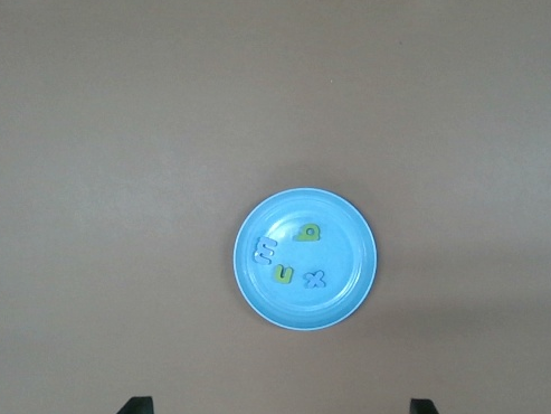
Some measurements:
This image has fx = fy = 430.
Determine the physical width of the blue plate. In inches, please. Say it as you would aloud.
eight inches
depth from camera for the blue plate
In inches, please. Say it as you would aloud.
twenty-five inches
